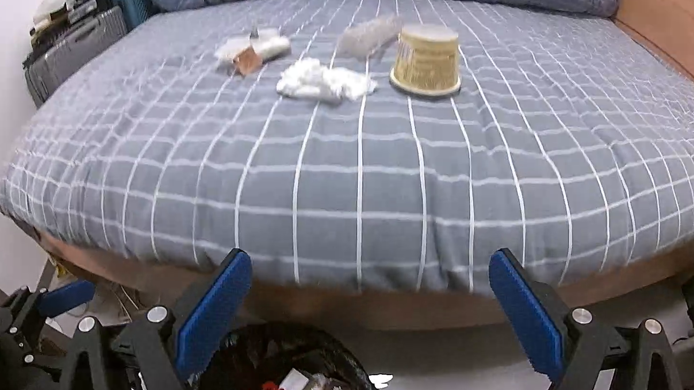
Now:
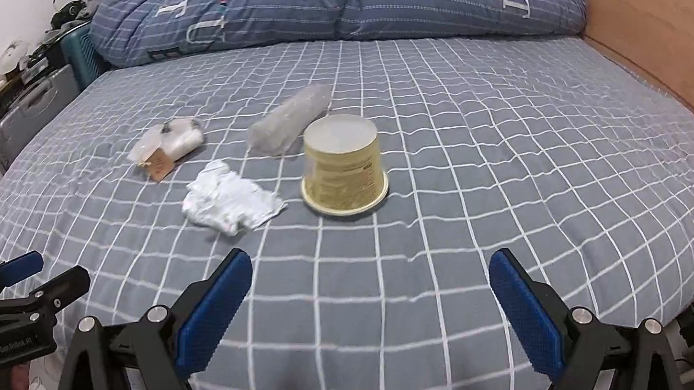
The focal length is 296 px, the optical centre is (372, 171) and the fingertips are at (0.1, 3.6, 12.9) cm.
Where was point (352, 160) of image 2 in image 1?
[441, 48]
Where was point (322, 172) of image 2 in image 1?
[416, 55]
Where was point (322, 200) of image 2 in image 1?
[413, 80]
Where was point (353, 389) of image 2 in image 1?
[449, 212]
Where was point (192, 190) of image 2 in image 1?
[286, 76]
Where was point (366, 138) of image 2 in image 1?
[451, 34]
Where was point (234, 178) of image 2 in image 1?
[326, 70]
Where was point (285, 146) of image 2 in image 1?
[371, 51]
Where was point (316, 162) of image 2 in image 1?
[411, 48]
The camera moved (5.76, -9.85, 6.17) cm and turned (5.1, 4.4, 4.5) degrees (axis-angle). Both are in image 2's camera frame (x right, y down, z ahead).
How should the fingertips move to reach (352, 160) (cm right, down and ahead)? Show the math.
In image 1: (441, 48)
Lens distortion: too large to triangulate
Estimated depth: about 23.8 cm
Right of the camera = (x - centre x) * depth / focal length = (352 - 372) * 23.8 / 296 = -1.6 cm
Down from the camera = (y - centre y) * depth / focal length = (160 - 171) * 23.8 / 296 = -0.9 cm
From the fingertips = (right, down, depth) - fingertips = (-1.6, -0.9, 23.8) - (0.1, 3.6, 12.9) = (-1.7, -4.5, 10.9) cm
Between the fingers? no
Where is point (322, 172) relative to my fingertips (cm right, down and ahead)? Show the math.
In image 1: (416, 55)
Lens distortion: too large to triangulate
Estimated depth: about 24.4 cm
Right of the camera = (x - centre x) * depth / focal length = (322 - 372) * 24.4 / 296 = -4.1 cm
Down from the camera = (y - centre y) * depth / focal length = (172 - 171) * 24.4 / 296 = 0.1 cm
From the fingertips = (right, down, depth) - fingertips = (-4.1, 0.1, 24.4) - (0.1, 3.6, 12.9) = (-4.2, -3.5, 11.5) cm
Between the fingers? no
